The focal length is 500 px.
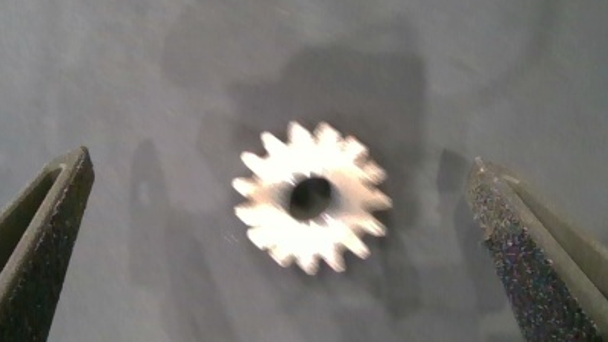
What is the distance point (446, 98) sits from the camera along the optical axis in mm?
163

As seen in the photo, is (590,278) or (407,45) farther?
(407,45)

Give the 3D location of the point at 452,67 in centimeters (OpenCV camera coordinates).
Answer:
(4.5, -3.2, 16.1)

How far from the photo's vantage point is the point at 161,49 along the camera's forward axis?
6.36 inches

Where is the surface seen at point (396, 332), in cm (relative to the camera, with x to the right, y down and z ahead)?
(3.2, 5.7, 17.7)

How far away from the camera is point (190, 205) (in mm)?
171

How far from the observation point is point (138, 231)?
173 mm

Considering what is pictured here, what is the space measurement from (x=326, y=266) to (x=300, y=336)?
0.094 ft

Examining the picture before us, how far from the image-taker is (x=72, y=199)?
0.338 ft

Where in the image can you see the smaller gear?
(310, 196)

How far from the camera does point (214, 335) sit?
0.588 feet

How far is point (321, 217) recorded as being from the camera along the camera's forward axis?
158 millimetres

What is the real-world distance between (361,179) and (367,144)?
1.7 centimetres

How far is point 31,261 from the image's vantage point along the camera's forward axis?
8.1 cm

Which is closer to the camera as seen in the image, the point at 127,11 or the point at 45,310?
the point at 45,310

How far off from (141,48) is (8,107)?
5.5 centimetres

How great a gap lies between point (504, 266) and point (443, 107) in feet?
0.22
